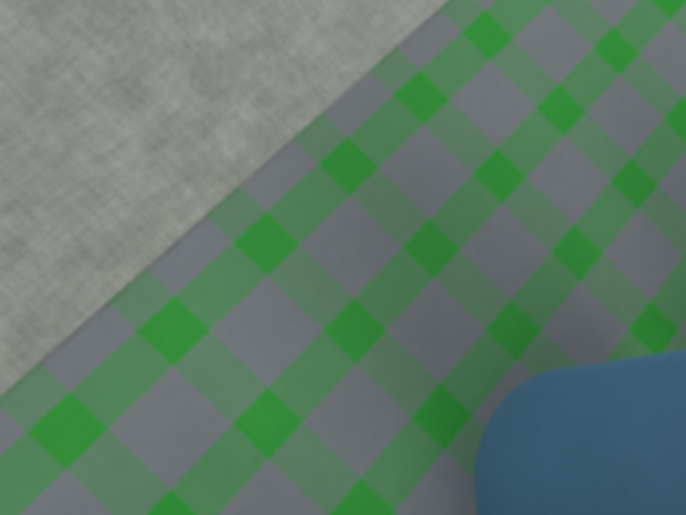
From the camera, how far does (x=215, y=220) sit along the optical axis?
0.609 feet

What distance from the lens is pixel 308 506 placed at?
0.561ft

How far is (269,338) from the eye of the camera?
180 millimetres

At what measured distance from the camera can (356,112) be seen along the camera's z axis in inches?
8.08

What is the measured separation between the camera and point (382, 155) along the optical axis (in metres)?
0.203

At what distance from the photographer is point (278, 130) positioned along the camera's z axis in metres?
0.925

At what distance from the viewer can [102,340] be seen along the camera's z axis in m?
0.170

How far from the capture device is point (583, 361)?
0.661ft

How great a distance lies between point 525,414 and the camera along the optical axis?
17.1 centimetres
